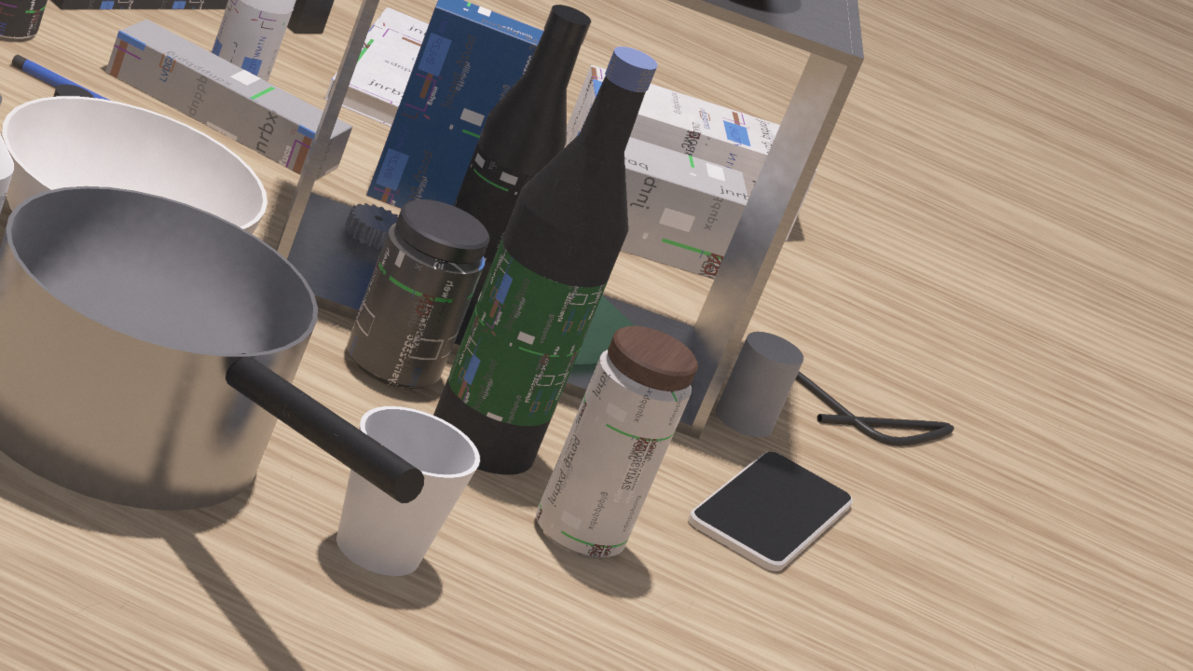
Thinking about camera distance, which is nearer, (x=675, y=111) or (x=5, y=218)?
(x=5, y=218)

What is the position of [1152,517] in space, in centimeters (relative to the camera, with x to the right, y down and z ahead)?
(43.1, 14.1, 242.9)

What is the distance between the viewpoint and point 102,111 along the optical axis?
222.0 cm

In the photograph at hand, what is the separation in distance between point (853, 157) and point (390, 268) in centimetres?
84.1

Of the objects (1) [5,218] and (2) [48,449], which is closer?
(2) [48,449]

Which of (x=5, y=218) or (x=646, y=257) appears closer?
(x=5, y=218)

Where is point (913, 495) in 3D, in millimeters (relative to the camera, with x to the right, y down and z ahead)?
(234, 118, 2313)

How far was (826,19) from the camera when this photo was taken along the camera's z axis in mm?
2181

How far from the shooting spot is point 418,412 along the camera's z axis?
1.97 meters

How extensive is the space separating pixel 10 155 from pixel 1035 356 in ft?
3.07

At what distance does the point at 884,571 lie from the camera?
2191 mm

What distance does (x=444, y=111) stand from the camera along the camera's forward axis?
2391 mm

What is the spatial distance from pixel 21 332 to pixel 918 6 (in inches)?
64.96

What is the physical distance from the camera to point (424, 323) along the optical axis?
2142 millimetres

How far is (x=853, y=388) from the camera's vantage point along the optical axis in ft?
8.00

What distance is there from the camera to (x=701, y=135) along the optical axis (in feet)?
8.52

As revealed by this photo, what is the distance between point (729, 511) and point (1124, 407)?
1.817ft

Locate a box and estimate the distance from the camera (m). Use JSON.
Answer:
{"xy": [223, 96], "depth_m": 2.419}
